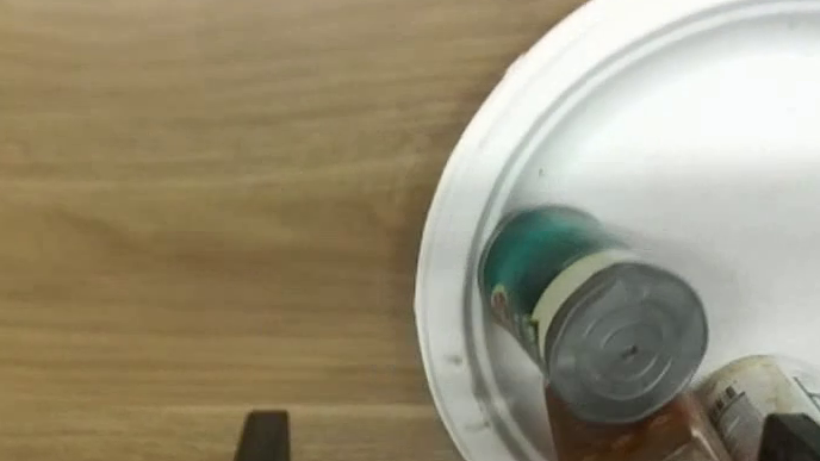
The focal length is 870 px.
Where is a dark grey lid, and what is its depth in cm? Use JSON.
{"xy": [629, 324], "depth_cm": 22.4}
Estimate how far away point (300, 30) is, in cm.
27.7
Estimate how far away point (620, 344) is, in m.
0.225
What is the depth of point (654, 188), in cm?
28.2
